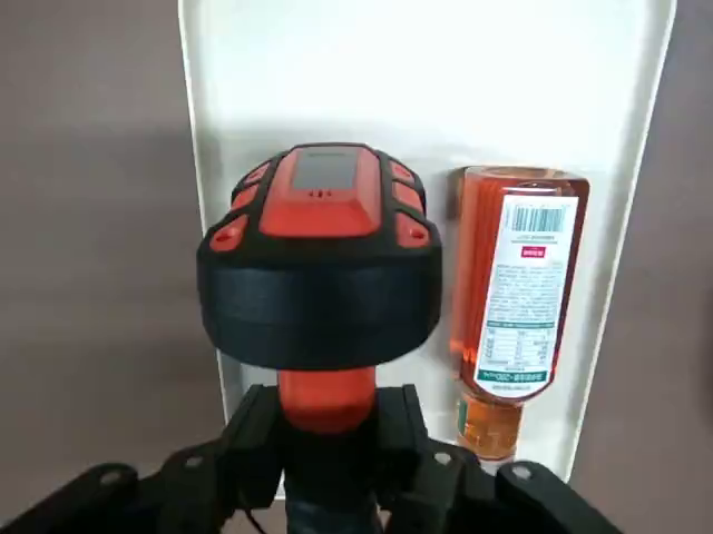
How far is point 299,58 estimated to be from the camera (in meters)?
0.245

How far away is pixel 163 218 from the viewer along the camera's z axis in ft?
0.917

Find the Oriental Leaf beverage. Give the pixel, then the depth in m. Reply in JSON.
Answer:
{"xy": [511, 299], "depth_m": 0.224}

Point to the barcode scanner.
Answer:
[324, 261]

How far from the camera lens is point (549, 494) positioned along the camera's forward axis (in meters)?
0.088

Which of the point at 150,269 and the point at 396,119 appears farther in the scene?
the point at 150,269

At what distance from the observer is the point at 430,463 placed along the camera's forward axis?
0.101 metres

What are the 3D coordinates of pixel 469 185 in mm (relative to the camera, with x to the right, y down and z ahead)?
(61, -48, 239)

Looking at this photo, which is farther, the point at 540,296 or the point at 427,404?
the point at 427,404

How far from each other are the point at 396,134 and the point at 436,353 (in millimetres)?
153

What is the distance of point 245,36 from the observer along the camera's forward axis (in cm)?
24.1

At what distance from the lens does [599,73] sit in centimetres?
24.3

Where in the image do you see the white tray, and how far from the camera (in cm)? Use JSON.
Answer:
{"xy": [367, 79], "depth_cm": 24.7}

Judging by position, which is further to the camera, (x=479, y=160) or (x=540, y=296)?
(x=479, y=160)

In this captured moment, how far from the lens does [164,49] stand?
0.246m

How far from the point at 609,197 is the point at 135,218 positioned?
303mm

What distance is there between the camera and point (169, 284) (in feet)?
0.967

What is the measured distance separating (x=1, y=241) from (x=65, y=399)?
127mm

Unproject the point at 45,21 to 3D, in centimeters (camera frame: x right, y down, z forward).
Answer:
(-17.8, -14.2, 24.3)

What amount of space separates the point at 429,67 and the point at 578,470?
32.1cm
